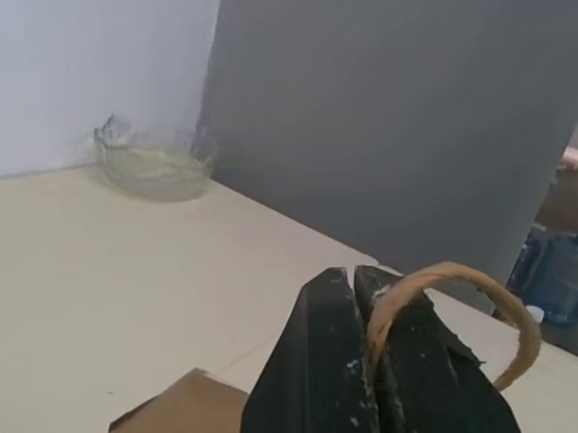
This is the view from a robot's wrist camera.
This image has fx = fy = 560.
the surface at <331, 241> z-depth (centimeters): 78.9
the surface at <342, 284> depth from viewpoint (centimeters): 8.2
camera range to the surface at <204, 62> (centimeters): 93.9
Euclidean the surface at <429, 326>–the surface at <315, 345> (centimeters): 1.5
